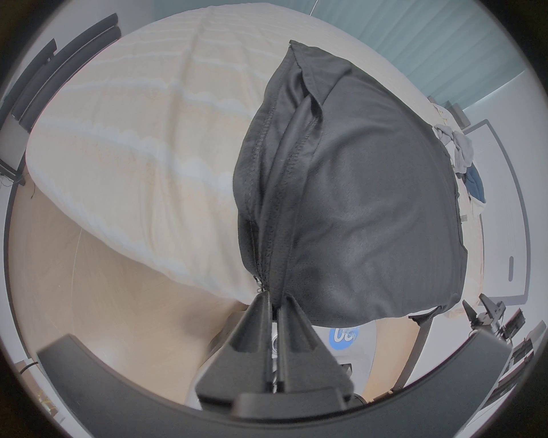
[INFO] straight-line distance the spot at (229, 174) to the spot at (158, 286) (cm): 55.9
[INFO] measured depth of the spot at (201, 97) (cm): 10.9
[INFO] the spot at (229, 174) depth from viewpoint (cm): 10.5
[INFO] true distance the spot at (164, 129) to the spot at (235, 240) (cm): 11.2
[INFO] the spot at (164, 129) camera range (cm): 9.5
